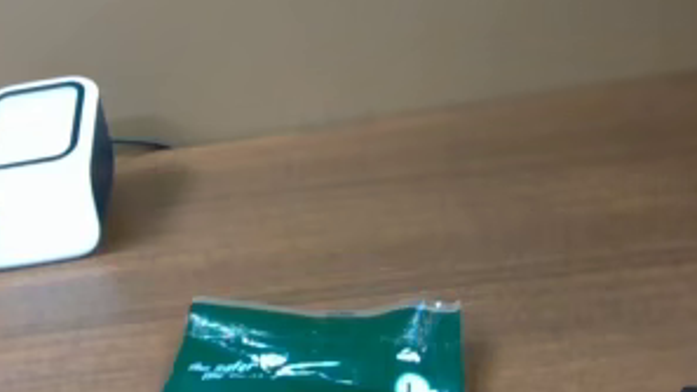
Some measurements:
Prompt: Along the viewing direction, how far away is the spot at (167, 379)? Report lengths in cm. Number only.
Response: 36.2

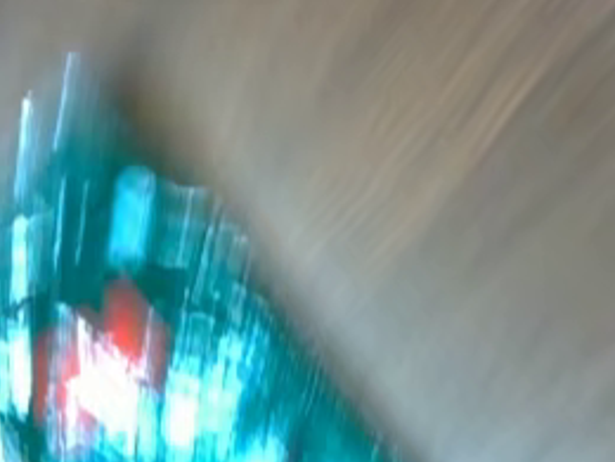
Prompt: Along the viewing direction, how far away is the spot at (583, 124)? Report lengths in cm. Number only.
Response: 23.4

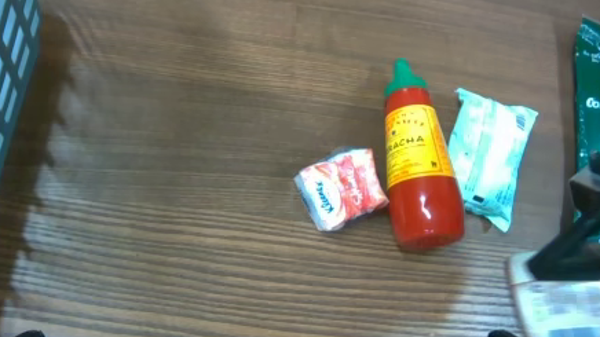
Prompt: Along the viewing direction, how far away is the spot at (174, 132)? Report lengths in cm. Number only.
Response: 38.8

